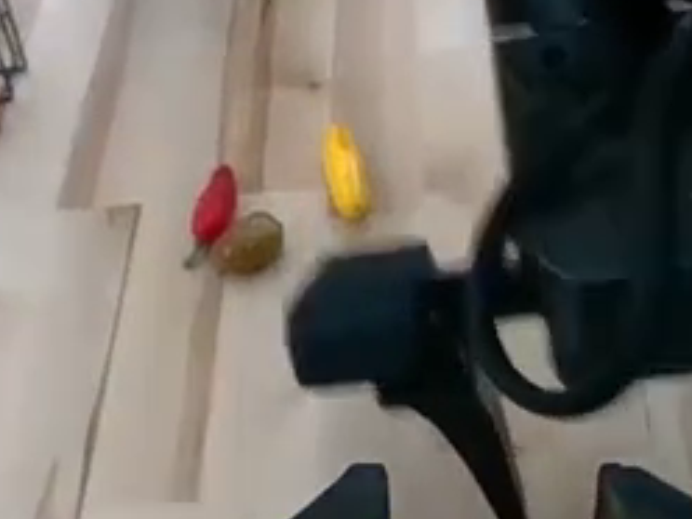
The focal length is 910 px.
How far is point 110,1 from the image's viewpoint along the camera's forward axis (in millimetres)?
547

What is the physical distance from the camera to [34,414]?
36.3cm

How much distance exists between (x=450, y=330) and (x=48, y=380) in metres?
0.20

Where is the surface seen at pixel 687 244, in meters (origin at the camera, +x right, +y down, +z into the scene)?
(0.067, -0.003, 0.173)

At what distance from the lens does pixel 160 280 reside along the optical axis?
40.1 cm

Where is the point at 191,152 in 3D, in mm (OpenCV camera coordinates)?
(-74, -51, 452)

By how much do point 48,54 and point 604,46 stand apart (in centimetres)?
38.6

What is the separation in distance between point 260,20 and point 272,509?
0.965 feet

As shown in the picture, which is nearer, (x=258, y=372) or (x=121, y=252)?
(x=258, y=372)

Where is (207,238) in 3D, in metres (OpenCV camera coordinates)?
(-0.059, -0.008, 0.399)

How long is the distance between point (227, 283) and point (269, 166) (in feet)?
0.23

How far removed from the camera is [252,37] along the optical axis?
1.663 feet

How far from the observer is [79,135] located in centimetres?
47.3

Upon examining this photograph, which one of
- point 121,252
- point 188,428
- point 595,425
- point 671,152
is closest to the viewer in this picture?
point 671,152

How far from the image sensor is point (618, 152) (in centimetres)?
20.3

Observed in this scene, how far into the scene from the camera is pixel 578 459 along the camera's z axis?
0.32 meters

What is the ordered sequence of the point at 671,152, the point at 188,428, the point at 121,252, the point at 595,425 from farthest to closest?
the point at 121,252, the point at 188,428, the point at 595,425, the point at 671,152

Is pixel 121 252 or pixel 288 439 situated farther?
pixel 121 252

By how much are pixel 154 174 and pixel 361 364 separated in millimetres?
234

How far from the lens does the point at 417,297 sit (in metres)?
0.24

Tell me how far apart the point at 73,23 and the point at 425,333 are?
0.37 metres

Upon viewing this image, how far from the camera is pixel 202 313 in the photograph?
385 mm
